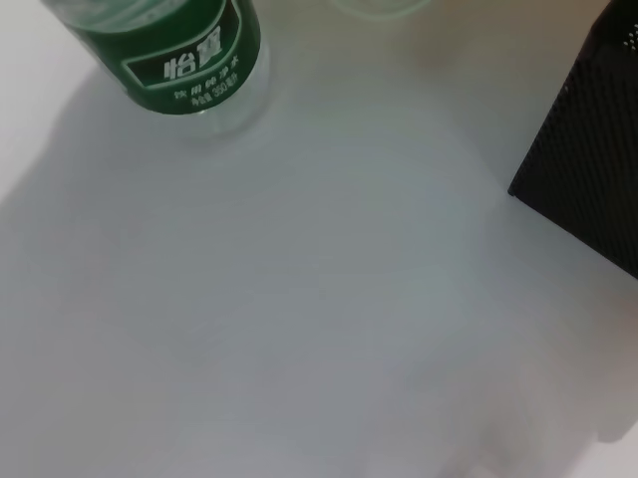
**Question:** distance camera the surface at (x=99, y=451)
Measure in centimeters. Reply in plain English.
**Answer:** Roughly 22.8 centimetres from the viewpoint.

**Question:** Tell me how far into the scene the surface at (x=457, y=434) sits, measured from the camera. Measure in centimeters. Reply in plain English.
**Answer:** The camera is 21.5 centimetres from the surface at (x=457, y=434).

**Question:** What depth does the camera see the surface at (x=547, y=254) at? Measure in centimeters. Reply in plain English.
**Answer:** Somewhere near 22.8 centimetres.

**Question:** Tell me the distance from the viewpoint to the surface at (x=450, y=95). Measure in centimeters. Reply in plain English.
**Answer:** Around 25.0 centimetres.

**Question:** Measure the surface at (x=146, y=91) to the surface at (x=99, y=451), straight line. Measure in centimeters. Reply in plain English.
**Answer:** I'd say 13.4 centimetres.

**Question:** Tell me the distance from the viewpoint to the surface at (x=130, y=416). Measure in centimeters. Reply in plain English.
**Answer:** 23.0 centimetres.

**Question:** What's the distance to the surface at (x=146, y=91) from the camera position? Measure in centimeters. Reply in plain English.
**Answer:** About 20.9 centimetres from the camera.

